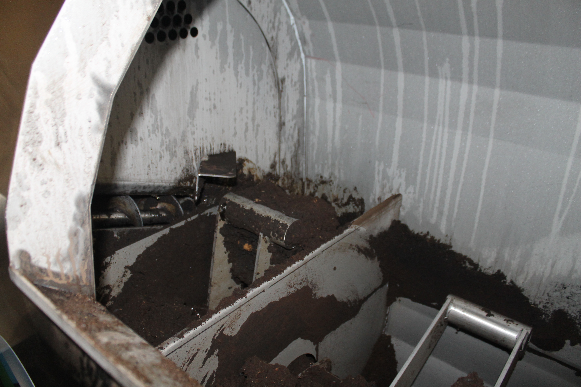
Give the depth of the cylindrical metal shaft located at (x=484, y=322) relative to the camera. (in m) In this image, the depth of the cylindrical metal shaft located at (x=484, y=322) is roughly 0.845 m.
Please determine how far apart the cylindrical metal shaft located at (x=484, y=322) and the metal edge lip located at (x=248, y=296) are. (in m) Measured point to point, the cylindrical metal shaft located at (x=484, y=322) and the metal edge lip located at (x=248, y=296) are 0.461 m apart.
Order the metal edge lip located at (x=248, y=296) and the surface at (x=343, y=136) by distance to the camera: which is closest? Between the metal edge lip located at (x=248, y=296) and the surface at (x=343, y=136), the one that comes first in depth is the metal edge lip located at (x=248, y=296).
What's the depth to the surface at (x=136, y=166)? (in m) From the viewpoint of this photo, the surface at (x=136, y=166) is 0.856 m away.
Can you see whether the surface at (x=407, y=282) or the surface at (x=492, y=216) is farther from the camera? Given the surface at (x=407, y=282) and the surface at (x=492, y=216), the farther one from the lens is the surface at (x=407, y=282).
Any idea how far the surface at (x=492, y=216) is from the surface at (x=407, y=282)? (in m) Taking depth into account, the surface at (x=492, y=216) and the surface at (x=407, y=282) are 0.252 m apart.
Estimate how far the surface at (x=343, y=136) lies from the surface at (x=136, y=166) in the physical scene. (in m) The distance from the surface at (x=136, y=166) to the surface at (x=343, y=136) is 0.459 m.
